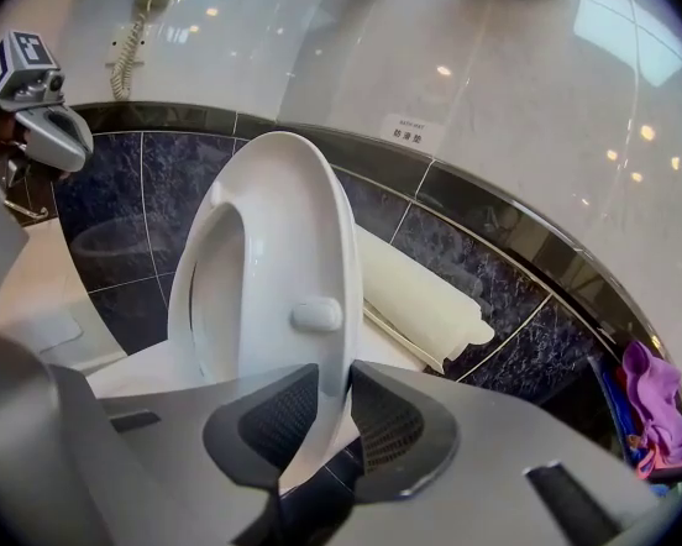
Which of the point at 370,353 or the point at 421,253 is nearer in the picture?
the point at 370,353

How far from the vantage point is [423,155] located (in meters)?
0.230

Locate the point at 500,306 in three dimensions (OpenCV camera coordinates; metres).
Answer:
(0.218, 0.047, 0.208)

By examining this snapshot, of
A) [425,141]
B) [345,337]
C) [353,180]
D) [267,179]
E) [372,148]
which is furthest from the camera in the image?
[353,180]

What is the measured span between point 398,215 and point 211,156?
0.480m

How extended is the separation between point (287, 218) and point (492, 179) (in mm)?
248

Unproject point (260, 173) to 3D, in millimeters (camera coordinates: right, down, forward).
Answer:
(-69, -86, 141)

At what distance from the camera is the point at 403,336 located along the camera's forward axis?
20.3 centimetres

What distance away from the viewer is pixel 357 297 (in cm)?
11.4

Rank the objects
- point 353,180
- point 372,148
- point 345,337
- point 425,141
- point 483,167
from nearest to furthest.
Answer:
1. point 345,337
2. point 483,167
3. point 425,141
4. point 372,148
5. point 353,180

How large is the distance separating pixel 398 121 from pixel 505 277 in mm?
274

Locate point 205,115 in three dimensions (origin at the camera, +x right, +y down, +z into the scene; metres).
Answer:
(-0.316, -0.371, 0.297)

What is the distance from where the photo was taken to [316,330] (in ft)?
0.366

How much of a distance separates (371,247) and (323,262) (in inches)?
6.20

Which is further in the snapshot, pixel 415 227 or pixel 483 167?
pixel 415 227

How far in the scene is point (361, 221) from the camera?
328mm

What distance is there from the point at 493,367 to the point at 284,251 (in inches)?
13.06

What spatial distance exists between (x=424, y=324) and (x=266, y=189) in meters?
0.201

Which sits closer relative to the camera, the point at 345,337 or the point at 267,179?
the point at 345,337

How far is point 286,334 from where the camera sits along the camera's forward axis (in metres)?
0.118

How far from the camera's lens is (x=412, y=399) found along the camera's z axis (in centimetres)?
6.3

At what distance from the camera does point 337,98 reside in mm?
288

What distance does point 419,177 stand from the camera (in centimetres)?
24.1
